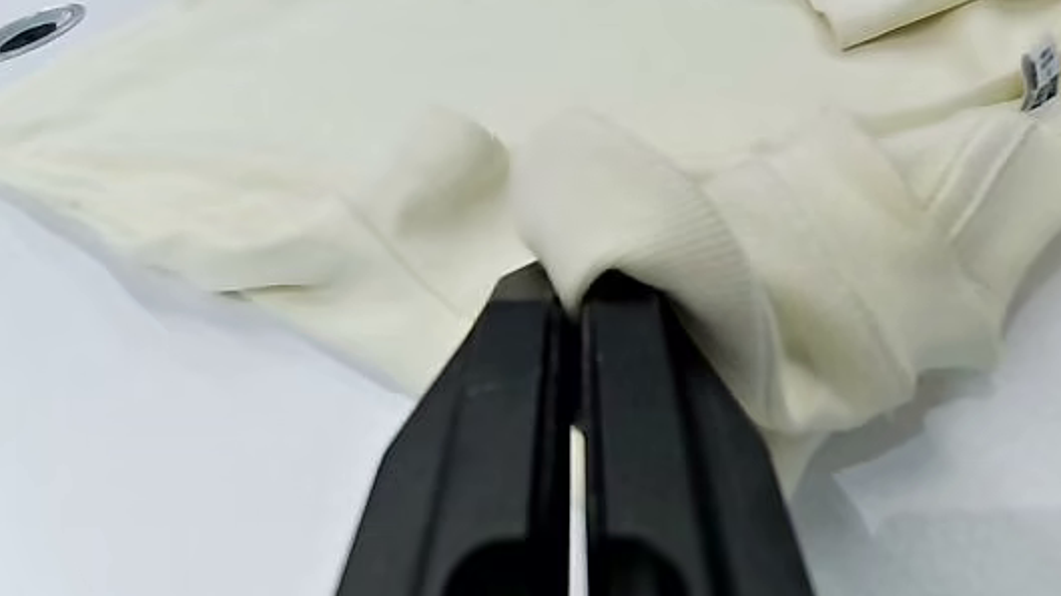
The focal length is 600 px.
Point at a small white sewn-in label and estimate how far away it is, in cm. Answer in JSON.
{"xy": [1043, 67], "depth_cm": 17.1}
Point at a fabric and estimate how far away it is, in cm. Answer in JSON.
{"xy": [731, 87], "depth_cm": 20.9}
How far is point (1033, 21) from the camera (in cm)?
19.5
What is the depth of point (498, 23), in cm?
26.7
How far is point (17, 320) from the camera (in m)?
0.186
